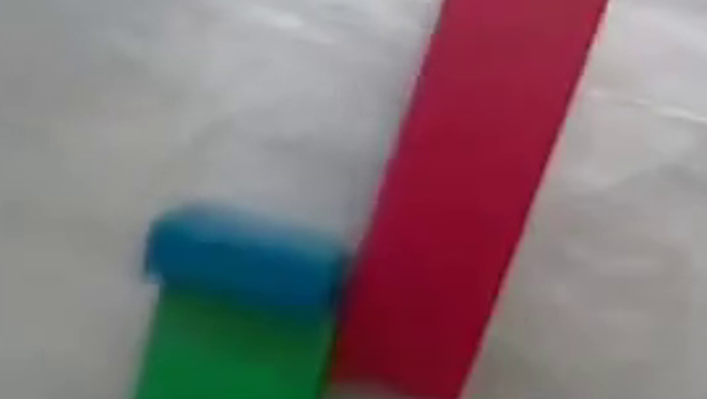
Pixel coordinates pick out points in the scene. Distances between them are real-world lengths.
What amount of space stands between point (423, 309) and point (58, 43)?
0.279 ft

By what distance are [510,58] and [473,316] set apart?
0.042 metres

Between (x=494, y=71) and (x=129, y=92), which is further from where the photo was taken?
(x=129, y=92)

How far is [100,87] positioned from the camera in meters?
0.162

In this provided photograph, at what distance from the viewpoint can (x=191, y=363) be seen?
131mm

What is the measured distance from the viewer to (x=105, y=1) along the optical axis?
16.1 cm

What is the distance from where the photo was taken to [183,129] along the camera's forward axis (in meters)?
0.161

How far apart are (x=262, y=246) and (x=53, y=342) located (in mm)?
61

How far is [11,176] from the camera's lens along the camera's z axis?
0.164 metres

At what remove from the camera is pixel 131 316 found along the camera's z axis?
0.538ft

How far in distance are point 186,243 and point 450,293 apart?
0.142 ft

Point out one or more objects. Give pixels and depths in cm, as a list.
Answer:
- blue block [241, 254]: 13.1 cm
- long red block [481, 165]: 13.9 cm

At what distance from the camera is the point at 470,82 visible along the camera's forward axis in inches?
5.48

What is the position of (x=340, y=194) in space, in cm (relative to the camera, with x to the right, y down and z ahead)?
(-0.3, -0.1, 16.0)

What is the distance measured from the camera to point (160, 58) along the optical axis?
161mm

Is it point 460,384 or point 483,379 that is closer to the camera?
point 460,384

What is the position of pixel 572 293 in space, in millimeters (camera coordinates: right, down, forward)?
(41, 18, 159)
